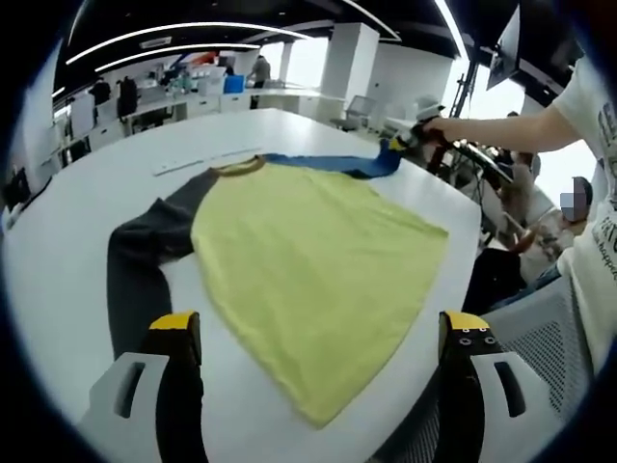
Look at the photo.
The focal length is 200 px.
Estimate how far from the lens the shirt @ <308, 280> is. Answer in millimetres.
225
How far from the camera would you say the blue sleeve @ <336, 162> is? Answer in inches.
19.6
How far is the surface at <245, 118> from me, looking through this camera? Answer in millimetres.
798
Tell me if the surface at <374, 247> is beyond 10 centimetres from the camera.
yes
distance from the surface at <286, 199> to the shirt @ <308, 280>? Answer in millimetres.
161
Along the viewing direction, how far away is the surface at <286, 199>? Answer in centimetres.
33.9
